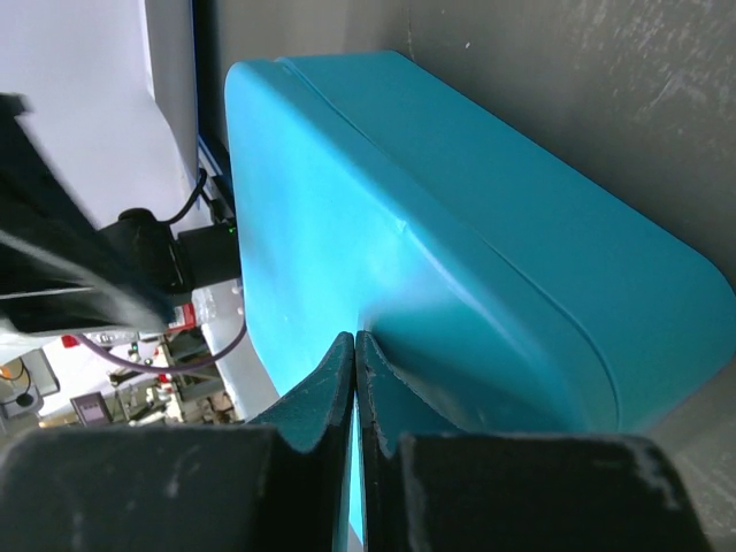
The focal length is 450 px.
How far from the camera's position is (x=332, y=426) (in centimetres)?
7.5

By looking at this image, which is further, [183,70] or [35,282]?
[183,70]

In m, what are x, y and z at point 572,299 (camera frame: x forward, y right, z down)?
(0.097, 0.044, 0.004)

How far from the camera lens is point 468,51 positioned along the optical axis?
162 mm

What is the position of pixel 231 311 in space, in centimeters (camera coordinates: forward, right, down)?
(65.3, -19.7, 4.5)

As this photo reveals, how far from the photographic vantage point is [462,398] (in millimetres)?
112

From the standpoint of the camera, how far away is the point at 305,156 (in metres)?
0.14

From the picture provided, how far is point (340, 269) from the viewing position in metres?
0.15

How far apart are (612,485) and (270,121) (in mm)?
152

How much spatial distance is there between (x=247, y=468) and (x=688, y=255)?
122 millimetres

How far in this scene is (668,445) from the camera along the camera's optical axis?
5.41 inches

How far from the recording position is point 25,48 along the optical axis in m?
0.53

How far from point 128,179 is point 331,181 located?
0.69 meters

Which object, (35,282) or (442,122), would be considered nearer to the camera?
(442,122)

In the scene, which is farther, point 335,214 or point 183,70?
point 183,70

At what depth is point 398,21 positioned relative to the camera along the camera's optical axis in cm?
19.0

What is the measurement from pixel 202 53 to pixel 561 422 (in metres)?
0.49

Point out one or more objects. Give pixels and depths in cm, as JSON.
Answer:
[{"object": "lid", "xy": [460, 288], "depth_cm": 10.0}]
